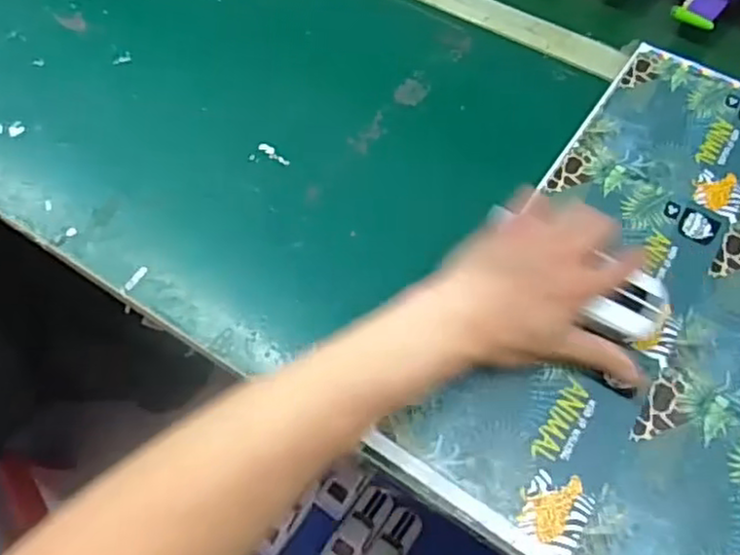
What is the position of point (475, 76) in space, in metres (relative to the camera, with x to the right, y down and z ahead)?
(0.099, -0.188, 0.610)

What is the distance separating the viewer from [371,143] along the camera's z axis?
57.5cm

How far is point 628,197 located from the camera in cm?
53.2

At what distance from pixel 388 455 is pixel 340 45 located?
1.259 ft

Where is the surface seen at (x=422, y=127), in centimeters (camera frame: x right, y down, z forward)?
(4.6, -13.2, 58.1)

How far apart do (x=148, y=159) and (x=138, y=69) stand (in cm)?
11.4

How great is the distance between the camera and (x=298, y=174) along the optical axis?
568 millimetres

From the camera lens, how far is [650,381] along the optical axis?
1.479ft

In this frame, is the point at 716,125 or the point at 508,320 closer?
the point at 508,320

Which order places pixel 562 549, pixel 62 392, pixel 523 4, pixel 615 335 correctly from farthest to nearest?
pixel 62 392, pixel 523 4, pixel 615 335, pixel 562 549

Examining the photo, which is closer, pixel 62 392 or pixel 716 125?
pixel 716 125

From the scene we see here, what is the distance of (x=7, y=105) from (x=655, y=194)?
0.565 m

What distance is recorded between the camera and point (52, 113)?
618 millimetres

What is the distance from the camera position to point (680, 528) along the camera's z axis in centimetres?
40.8

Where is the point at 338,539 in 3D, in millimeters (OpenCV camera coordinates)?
(-43, 400, 1118)

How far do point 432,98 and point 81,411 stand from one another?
0.723 meters

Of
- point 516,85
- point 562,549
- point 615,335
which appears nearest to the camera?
point 562,549

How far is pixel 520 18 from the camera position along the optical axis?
64.5 centimetres

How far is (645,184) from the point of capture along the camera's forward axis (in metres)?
0.537

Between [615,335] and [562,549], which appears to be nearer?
[562,549]

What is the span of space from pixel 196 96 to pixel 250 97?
0.158ft

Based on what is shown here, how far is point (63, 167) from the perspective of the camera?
1.915ft

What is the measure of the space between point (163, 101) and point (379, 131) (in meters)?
0.195
